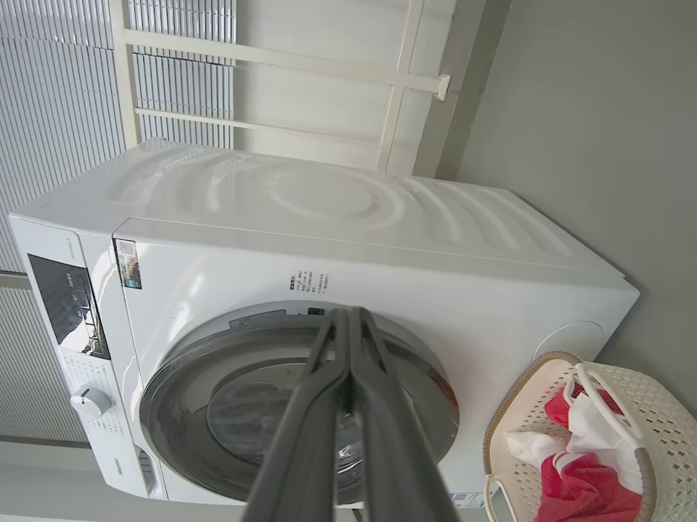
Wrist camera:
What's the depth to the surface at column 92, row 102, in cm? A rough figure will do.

~105 centimeters

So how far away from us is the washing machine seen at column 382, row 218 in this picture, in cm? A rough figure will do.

~50 centimeters

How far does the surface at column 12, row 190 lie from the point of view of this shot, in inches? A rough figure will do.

~46 inches

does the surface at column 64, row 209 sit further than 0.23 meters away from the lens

yep

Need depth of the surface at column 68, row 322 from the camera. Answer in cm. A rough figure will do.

~44 centimeters

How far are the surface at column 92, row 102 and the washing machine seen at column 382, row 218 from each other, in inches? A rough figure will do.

~43 inches

